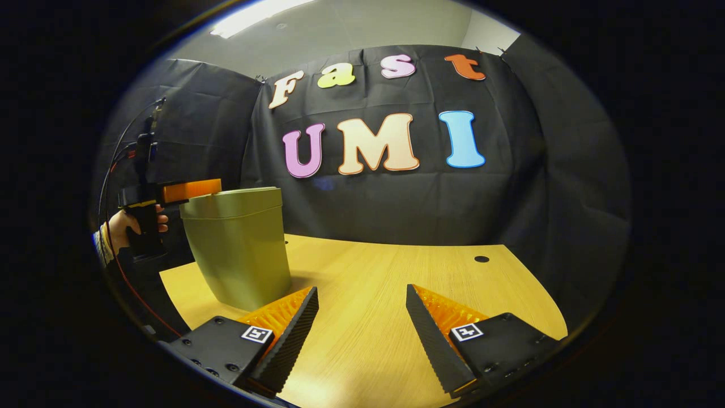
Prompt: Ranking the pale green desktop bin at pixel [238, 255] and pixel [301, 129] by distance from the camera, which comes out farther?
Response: pixel [301, 129]

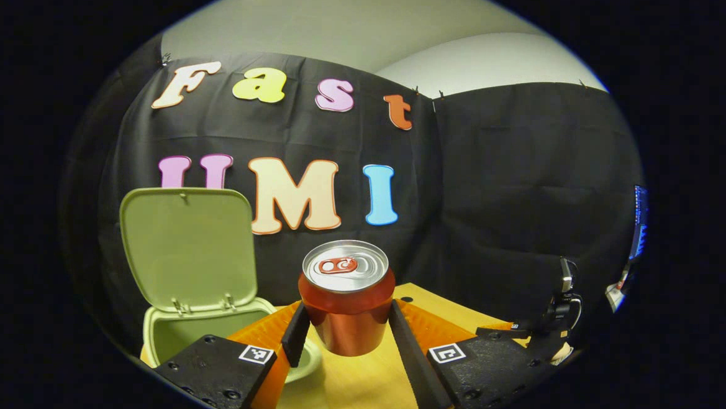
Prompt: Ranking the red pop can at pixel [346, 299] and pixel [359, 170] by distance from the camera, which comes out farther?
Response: pixel [359, 170]

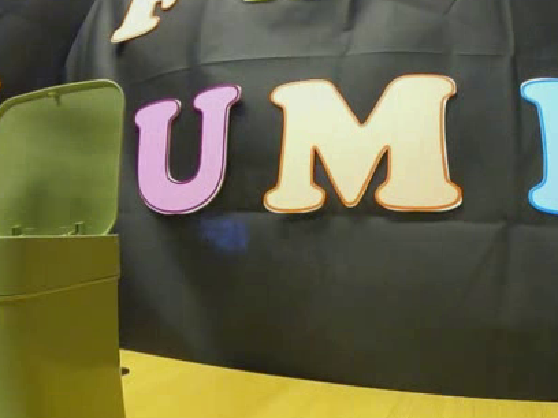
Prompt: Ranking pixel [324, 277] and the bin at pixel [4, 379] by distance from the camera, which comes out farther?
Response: pixel [324, 277]

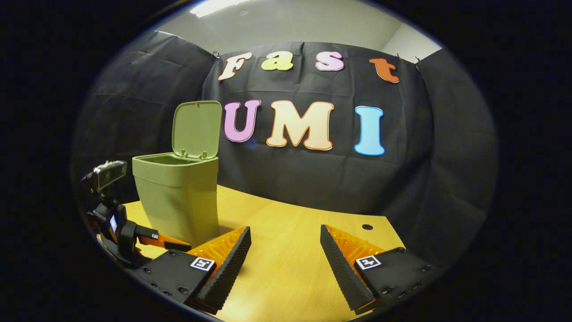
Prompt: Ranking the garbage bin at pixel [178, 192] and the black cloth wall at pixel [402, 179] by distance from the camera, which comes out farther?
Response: the black cloth wall

